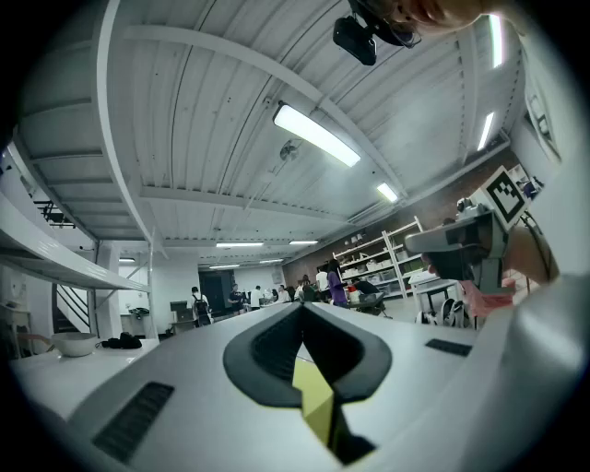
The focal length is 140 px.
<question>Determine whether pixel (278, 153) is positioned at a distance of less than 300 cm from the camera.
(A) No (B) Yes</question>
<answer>(B) Yes</answer>
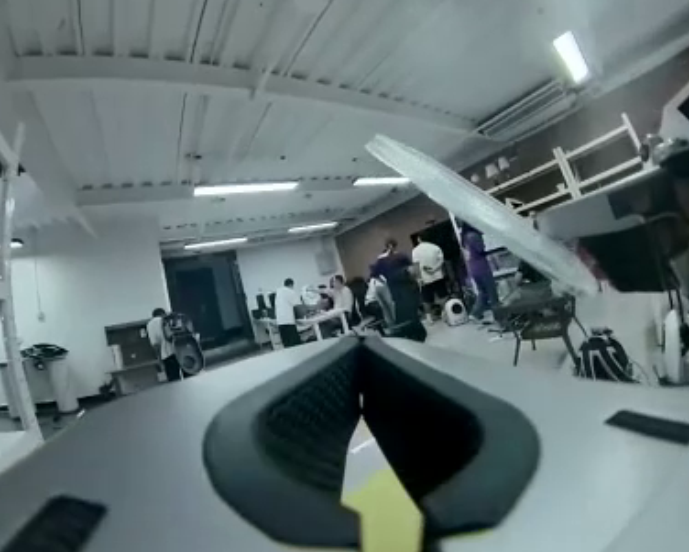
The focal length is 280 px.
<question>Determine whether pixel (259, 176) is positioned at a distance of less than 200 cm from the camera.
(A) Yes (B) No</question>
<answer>(B) No</answer>
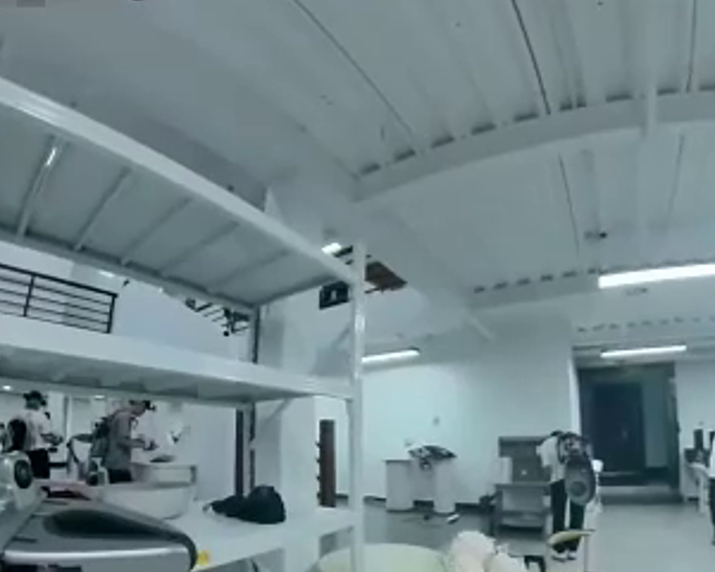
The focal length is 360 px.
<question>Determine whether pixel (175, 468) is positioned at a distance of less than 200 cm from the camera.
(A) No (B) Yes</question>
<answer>(A) No</answer>
